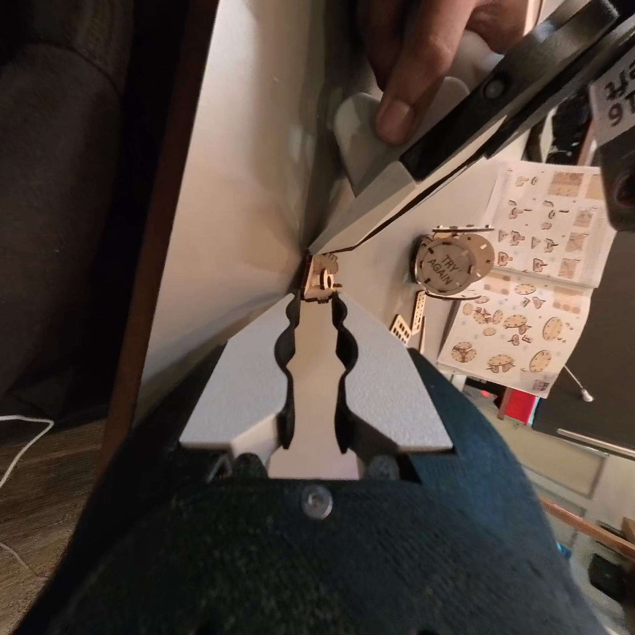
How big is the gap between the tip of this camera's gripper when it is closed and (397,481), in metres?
0.111

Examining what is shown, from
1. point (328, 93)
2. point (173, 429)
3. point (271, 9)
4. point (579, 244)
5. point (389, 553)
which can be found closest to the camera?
point (389, 553)

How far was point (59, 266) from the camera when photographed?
13.9cm

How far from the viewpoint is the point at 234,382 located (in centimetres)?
7.9

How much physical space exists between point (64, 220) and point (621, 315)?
0.638m

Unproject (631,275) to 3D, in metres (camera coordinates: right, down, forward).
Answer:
(0.460, -0.061, 0.390)

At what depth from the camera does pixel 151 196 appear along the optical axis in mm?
117

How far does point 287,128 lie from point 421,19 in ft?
0.216

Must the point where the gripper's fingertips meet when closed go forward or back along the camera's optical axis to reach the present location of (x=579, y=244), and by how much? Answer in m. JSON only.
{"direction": "forward", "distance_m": 0.241}

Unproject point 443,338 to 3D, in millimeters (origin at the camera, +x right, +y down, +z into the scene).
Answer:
(206, 35, 437)

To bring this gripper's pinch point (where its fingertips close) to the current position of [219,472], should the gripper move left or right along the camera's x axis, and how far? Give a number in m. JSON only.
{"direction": "left", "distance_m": 0.022}

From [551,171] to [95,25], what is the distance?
55.1 centimetres

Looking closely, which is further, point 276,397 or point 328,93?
point 328,93

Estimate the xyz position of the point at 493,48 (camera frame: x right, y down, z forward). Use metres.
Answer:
(0.084, -0.128, 0.127)

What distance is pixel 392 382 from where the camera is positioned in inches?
3.15

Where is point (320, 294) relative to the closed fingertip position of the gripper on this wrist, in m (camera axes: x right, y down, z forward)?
(0.002, 0.001, 0.001)

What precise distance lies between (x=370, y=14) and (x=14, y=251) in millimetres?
200

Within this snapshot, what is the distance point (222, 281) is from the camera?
0.128 metres

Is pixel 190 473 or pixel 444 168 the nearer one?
pixel 190 473

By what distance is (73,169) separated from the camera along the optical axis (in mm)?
131

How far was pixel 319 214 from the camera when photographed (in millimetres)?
163

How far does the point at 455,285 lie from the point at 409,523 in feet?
0.777

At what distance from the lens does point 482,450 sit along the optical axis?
0.062 metres

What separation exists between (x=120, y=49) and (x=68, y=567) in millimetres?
197

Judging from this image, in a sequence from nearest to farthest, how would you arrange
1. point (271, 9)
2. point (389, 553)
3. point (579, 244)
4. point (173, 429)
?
1. point (389, 553)
2. point (173, 429)
3. point (271, 9)
4. point (579, 244)

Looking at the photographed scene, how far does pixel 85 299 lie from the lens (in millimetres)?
159

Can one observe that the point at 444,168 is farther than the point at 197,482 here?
Yes
